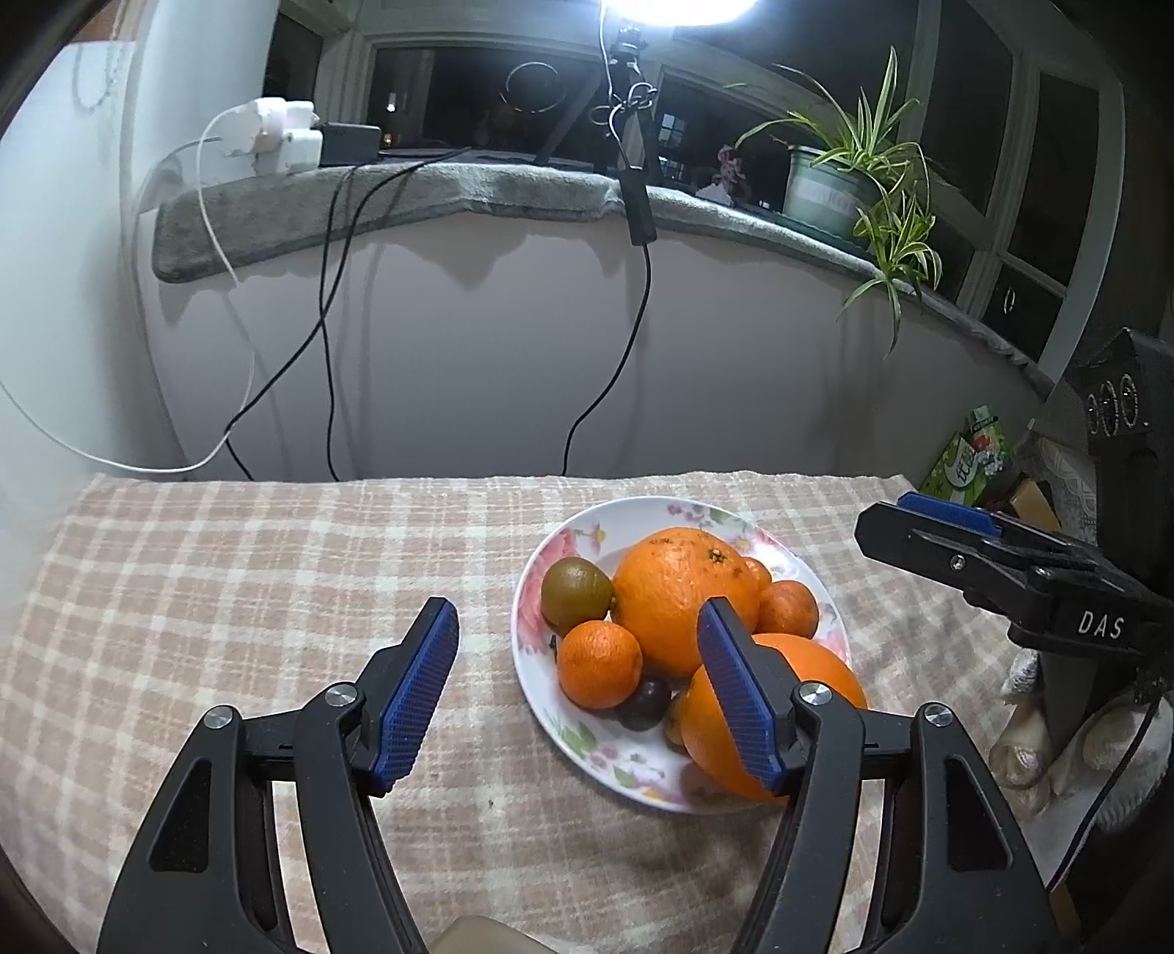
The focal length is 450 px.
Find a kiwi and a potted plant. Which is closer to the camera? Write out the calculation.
Kiwi: at (577, 591), depth ≈ 18.9 cm
Potted plant: at (833, 183), depth ≈ 37.4 cm
Compare the depths: 18.9 < 37.4
Closer to the camera: kiwi
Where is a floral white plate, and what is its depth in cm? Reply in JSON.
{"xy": [637, 766], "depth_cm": 15.5}
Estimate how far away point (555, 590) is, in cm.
19.0
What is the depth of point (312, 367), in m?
0.37
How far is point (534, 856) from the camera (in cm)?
13.9
